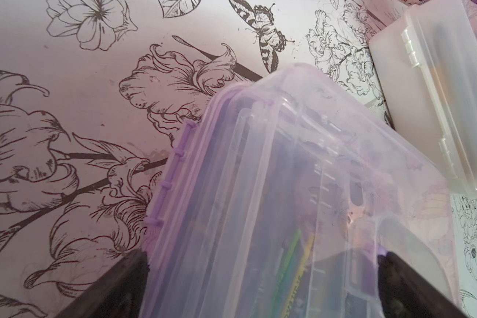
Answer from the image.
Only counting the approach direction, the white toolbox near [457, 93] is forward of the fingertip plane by 252 millimeters.
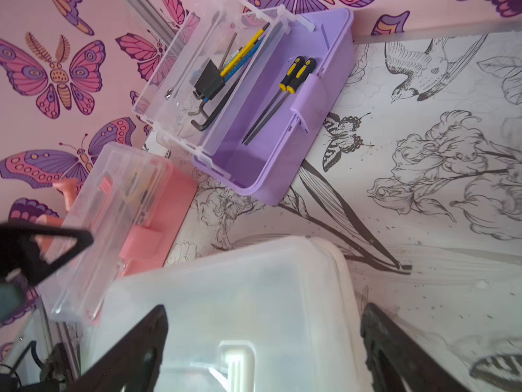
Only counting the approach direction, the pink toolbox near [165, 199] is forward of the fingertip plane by 268 millimeters.
